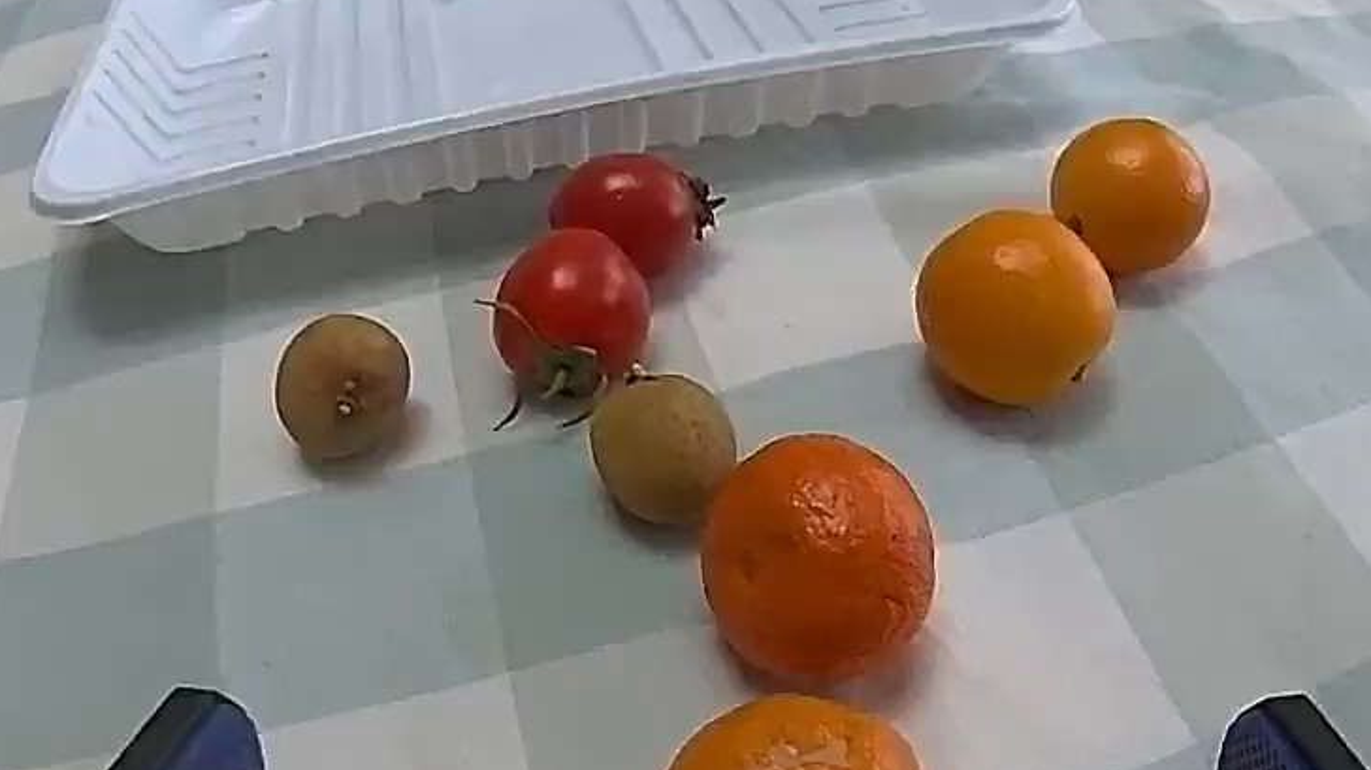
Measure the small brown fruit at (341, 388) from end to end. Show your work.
Actual size: about 2.9 cm
Edges: (341, 315), (341, 462)
Size in the image = 462 - 315 = 147 px
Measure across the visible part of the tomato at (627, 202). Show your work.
Actual size: about 3.1 cm
Edges: (573, 172), (696, 240)
Size in the image = sqrt((696 - 573)^2 + (240 - 172)^2) = 141 px
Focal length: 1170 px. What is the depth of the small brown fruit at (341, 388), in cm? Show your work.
Depth = focal length * actual size / size in the image = 1170 * 2.9 / 147 = 23.1 cm
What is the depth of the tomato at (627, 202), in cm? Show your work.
Depth = focal length * actual size / size in the image = 1170 * 3.1 / 141 = 25.7 cm
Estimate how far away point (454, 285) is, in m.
0.267
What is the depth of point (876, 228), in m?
0.274
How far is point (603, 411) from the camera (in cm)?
21.1
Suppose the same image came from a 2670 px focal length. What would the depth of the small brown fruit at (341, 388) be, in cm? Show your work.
Depth = focal length * actual size / size in the image = 2670 * 2.9 / 147 = 52.7 cm
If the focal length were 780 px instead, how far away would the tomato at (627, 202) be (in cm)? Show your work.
Depth = focal length * actual size / size in the image = 780 * 3.1 / 141 = 17.1 cm
